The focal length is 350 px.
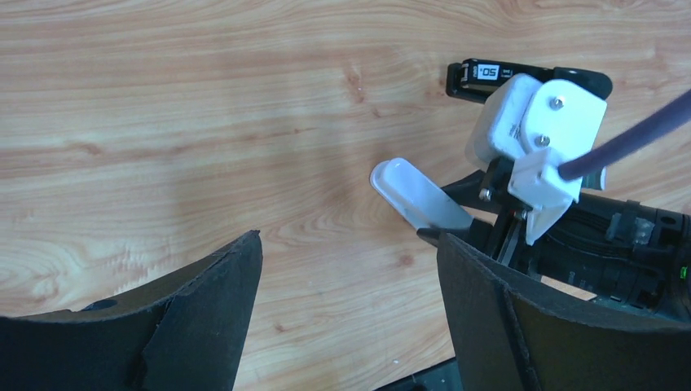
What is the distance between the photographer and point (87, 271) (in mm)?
250

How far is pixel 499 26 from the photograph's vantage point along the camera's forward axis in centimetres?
36.9

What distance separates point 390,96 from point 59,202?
0.27 m

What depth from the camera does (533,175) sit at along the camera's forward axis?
147 millimetres

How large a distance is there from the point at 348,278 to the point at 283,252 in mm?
65

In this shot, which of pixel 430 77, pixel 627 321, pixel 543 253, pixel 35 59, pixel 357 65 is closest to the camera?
pixel 627 321

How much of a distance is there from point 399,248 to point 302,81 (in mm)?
175

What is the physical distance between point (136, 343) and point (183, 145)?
234 mm

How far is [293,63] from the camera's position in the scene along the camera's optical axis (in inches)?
11.62

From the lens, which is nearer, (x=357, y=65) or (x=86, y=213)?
(x=86, y=213)

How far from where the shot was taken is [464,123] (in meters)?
0.36

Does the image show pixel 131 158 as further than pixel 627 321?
Yes

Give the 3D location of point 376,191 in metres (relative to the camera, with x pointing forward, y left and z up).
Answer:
(0.320, -0.023, 0.007)

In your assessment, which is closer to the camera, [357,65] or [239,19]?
[239,19]

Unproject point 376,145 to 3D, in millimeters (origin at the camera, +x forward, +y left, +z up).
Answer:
(325, -22, 49)

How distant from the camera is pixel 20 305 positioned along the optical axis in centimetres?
23.7

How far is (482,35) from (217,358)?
0.38 metres

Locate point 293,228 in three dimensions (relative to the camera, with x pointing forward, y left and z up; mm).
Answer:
(301, 50, -25)

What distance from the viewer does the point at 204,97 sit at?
0.27m

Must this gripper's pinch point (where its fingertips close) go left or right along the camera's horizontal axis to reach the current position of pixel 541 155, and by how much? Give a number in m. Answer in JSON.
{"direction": "right", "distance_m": 0.080}

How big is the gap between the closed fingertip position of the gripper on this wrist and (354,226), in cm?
17.1

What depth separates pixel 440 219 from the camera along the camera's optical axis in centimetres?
28.9

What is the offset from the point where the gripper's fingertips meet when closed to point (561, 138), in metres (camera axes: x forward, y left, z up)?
(0.007, -0.095, 0.044)

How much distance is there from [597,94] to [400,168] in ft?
0.68

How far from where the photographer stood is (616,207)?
19.0 cm

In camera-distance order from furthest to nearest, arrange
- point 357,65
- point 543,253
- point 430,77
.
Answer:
point 430,77 > point 357,65 > point 543,253

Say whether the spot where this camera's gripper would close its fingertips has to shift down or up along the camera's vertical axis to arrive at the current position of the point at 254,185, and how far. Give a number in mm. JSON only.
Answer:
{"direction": "up", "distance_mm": 29}
